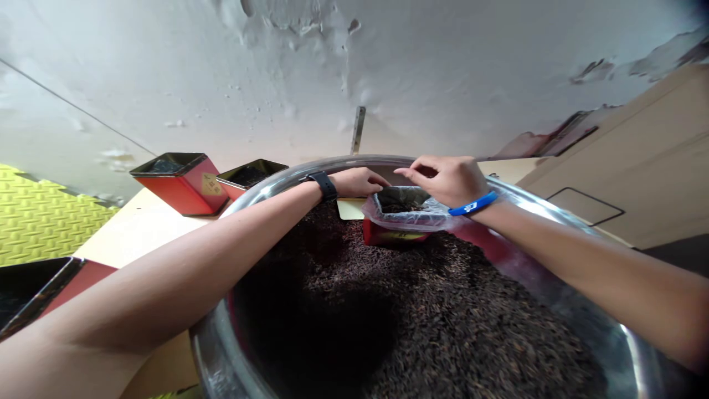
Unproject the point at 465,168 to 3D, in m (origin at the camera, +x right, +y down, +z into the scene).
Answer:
(0.140, -0.048, 0.204)

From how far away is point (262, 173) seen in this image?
0.425 meters

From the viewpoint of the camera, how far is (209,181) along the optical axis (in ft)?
1.487

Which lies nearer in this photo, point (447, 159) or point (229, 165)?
point (447, 159)

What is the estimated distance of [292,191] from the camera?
0.725ft

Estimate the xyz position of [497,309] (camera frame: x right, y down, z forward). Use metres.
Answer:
(0.221, 0.214, 0.254)

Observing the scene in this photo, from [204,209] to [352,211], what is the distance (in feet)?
1.284

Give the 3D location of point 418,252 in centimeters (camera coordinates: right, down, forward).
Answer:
(16.1, 15.9, 38.9)

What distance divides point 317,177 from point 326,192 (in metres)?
0.030

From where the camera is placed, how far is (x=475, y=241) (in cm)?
42.8

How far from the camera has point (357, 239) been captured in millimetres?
418

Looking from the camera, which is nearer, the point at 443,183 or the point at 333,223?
the point at 443,183

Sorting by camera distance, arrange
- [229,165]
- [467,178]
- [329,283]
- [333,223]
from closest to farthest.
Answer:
1. [467,178]
2. [329,283]
3. [333,223]
4. [229,165]

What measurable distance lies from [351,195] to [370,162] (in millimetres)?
254

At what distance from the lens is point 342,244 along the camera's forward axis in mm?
414

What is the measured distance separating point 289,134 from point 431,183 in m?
0.527

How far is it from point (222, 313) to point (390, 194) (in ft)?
1.082

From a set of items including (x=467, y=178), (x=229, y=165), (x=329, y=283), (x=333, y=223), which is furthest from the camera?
(x=229, y=165)

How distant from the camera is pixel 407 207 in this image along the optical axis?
1.075 ft

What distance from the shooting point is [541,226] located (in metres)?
0.192

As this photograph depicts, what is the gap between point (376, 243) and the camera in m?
0.380

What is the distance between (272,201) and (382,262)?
0.284 metres
